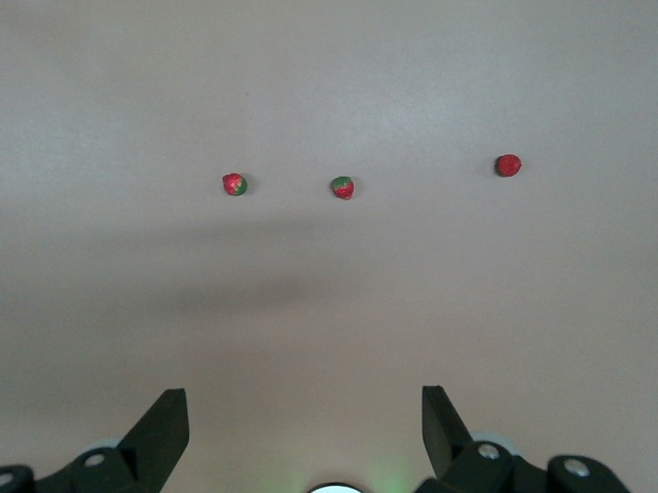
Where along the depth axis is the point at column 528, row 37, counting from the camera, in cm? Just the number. 54.7
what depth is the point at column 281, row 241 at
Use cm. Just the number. 62.3
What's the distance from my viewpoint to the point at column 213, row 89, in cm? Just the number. 57.4
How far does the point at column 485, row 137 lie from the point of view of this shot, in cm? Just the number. 58.0
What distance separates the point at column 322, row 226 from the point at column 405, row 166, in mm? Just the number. 154
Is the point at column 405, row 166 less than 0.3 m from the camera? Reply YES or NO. NO.
